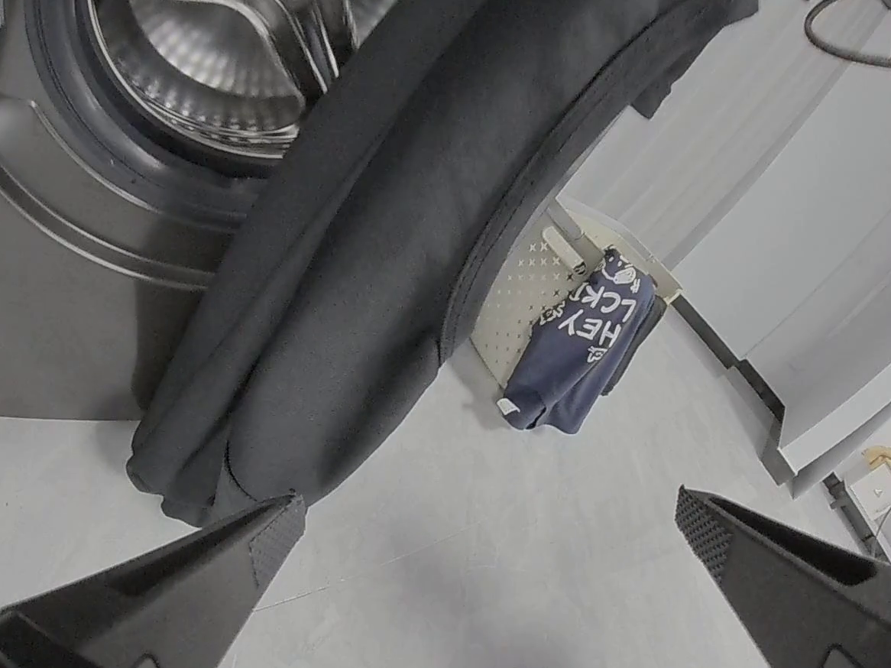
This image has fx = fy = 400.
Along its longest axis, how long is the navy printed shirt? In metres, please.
0.329

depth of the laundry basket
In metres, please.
0.737

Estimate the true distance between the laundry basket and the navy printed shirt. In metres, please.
0.179

